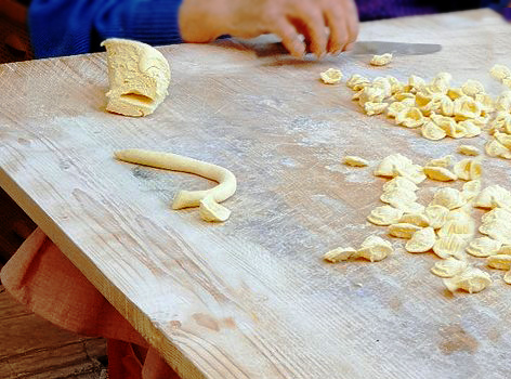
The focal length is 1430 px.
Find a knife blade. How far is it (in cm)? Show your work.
Location: (393, 48)
Edge pixels: (353, 48), (441, 49)
Apparent span = sqrt((441 - 353)^2 + (49 - 48)^2) = 88 px
Actual span: about 10.4 cm
Depth = focal length * actual span / apparent span = 1430 * 10.4 / 88 = 169.0 cm
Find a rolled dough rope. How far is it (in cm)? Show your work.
Location: (185, 167)
Edge pixels: (115, 152), (234, 192)
Apparent span = sqrt((234 - 115)^2 + (192 - 152)^2) = 126 px
Actual span: about 11.9 cm
Depth = focal length * actual span / apparent span = 1430 * 11.9 / 126 = 135.1 cm
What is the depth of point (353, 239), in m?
1.259
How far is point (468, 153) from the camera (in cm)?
141.8
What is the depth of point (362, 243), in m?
1.250
